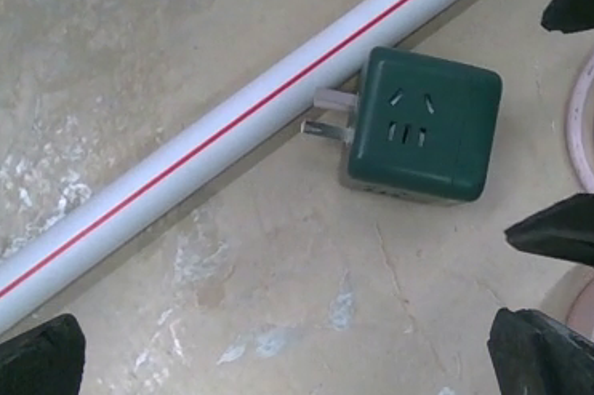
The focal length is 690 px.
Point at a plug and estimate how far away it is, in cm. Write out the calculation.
Position in the image: (418, 135)
Edges: (386, 194), (414, 53)
Size in pixels = sqrt((414 - 386)^2 + (194 - 53)^2) = 144 px
Physical size: about 5.9 cm
Depth = focal length * physical size / size in pixels = 690 * 5.9 / 144 = 28.3 cm
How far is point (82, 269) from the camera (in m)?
0.304
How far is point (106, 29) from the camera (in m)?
0.327
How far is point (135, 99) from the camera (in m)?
0.326
